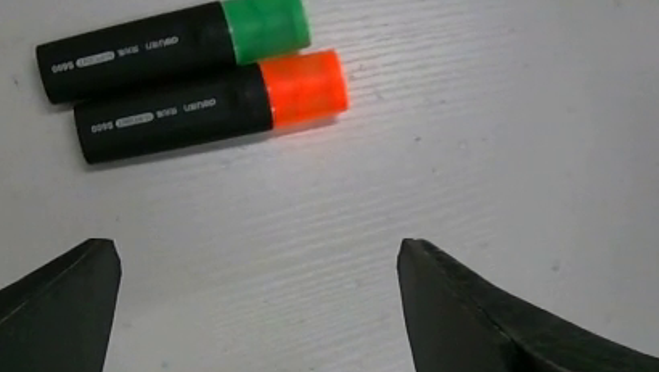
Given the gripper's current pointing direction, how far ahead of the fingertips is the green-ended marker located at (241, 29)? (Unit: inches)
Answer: 5
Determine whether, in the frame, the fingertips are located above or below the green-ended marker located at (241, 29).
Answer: Below
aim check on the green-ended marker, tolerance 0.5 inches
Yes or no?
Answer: No
